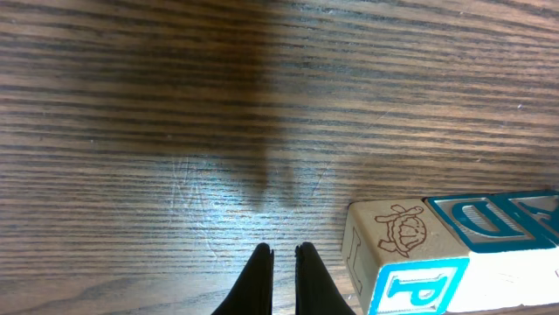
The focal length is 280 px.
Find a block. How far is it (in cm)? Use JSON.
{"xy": [406, 259], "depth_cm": 8.6}
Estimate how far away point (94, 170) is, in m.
0.09
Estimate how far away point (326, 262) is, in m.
0.13
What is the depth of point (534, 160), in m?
0.11
